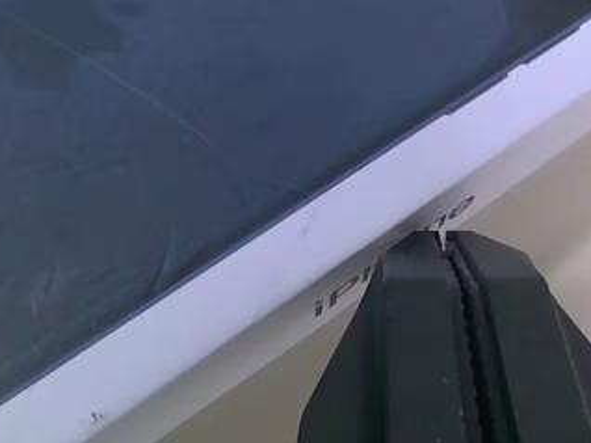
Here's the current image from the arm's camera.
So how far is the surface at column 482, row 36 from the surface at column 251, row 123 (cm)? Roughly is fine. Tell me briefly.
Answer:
Around 3 cm.
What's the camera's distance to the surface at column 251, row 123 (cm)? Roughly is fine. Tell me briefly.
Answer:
Estimated at 9 cm.
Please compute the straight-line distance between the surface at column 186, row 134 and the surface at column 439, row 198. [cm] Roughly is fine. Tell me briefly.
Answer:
approx 3 cm
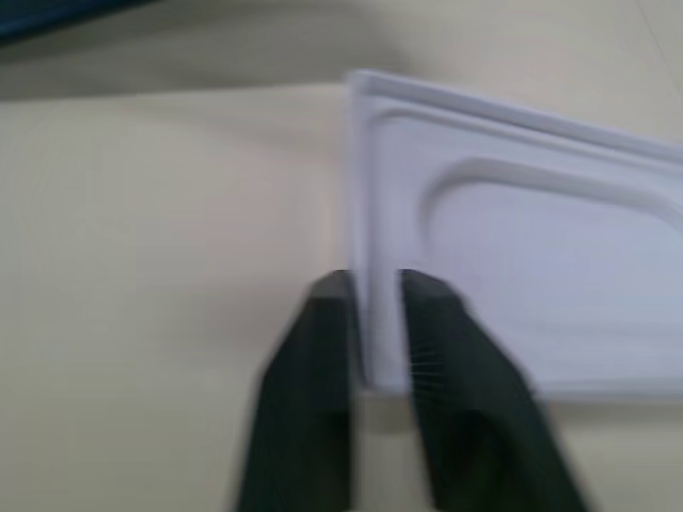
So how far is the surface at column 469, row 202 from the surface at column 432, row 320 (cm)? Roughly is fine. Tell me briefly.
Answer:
Around 6 cm.
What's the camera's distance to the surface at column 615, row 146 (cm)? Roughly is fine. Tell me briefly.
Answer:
Estimated at 15 cm.
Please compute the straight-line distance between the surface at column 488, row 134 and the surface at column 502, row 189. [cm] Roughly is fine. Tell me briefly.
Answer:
approx 2 cm
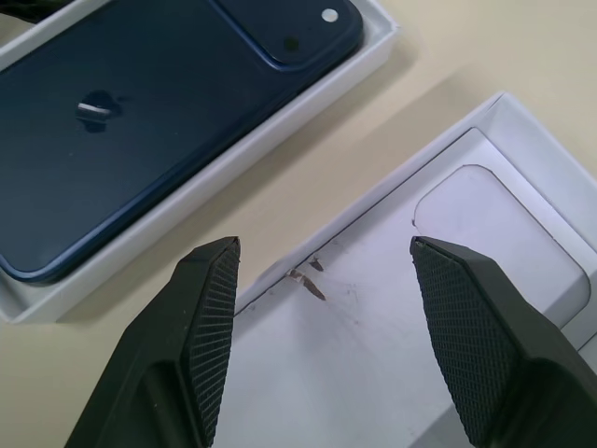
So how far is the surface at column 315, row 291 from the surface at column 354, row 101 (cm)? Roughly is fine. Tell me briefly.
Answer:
Around 8 cm.
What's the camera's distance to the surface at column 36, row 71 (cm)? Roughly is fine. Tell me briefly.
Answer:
Estimated at 14 cm.
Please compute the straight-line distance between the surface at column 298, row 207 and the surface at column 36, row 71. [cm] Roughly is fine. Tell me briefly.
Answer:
approx 11 cm
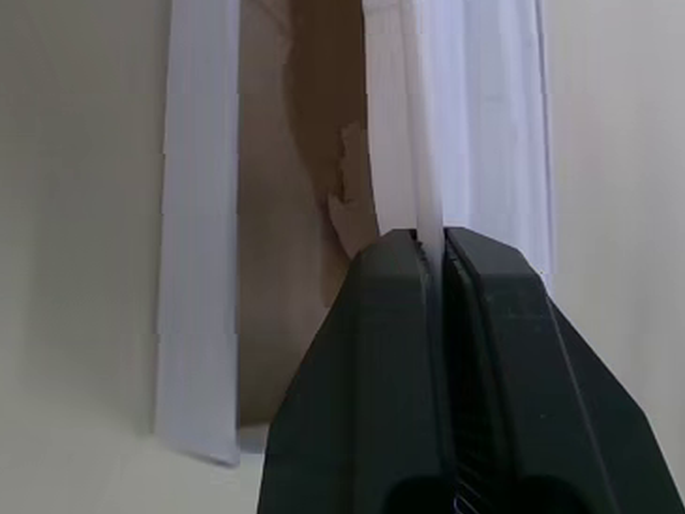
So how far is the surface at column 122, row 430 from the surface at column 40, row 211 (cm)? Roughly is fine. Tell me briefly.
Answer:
Around 4 cm.
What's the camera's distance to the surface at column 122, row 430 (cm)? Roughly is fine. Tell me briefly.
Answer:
Estimated at 12 cm.
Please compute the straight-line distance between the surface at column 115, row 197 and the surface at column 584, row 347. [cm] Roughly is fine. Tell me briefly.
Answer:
approx 8 cm
